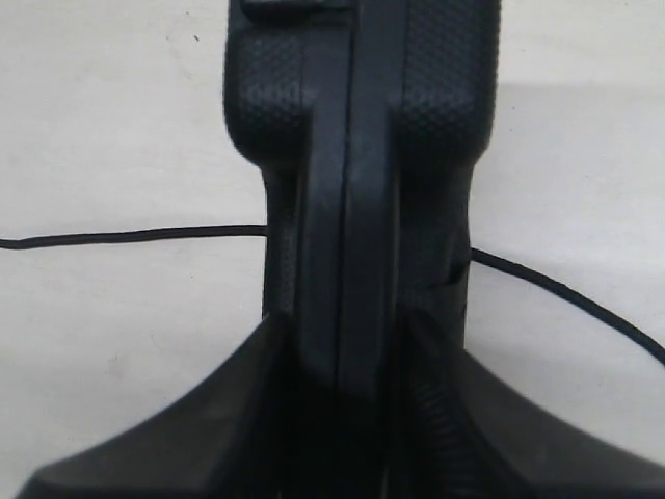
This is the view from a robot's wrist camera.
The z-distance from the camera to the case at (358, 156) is 105 mm.
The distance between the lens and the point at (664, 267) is 269 mm.
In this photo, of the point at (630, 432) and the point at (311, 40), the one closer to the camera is the point at (311, 40).
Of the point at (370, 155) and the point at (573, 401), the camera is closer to the point at (370, 155).
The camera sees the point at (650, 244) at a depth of 272 mm.
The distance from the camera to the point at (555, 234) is 285 mm.
